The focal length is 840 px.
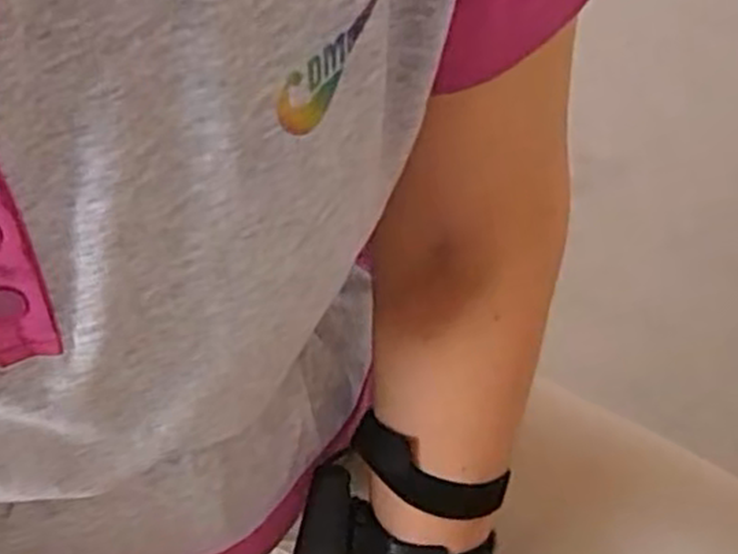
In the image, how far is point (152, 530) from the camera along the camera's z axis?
36.7 centimetres

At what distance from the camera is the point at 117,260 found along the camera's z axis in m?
0.214

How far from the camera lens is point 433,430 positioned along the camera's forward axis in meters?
0.381

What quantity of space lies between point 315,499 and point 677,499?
0.241 metres

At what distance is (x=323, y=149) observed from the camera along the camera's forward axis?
0.772 ft

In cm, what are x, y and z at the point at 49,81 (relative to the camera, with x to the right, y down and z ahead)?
(-7.0, -4.1, 19.1)

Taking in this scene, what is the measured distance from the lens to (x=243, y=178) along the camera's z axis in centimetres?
22.3

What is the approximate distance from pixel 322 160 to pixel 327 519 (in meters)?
0.244

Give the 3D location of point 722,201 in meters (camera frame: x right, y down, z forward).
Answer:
(0.605, -0.116, 1.528)

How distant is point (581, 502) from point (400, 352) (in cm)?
21.3

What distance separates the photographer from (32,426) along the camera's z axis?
0.240m

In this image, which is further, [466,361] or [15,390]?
[466,361]

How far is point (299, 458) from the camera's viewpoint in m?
0.409

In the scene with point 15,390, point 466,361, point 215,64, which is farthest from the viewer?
point 466,361

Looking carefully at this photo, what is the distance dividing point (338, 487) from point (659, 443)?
231 millimetres

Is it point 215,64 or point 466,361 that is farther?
point 466,361

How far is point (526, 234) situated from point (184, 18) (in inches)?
7.51

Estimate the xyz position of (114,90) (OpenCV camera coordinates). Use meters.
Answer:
(-0.057, -0.040, 0.194)

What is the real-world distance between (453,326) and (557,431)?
0.209 m

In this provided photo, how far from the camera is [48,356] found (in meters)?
0.226

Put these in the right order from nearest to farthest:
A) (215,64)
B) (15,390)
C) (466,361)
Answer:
(215,64) → (15,390) → (466,361)

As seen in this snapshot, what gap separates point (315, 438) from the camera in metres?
0.414
